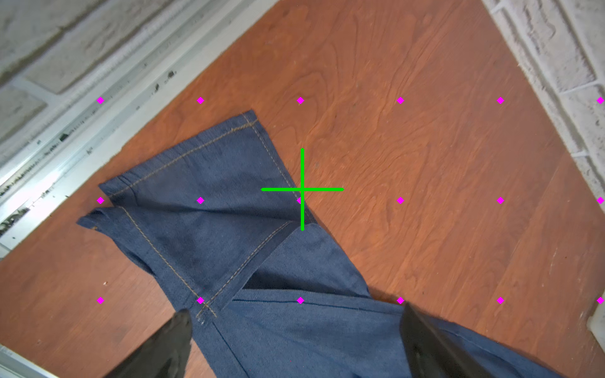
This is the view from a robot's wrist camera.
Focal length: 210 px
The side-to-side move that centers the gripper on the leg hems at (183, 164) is 116mm to the left.
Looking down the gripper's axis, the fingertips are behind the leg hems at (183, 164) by 150mm.
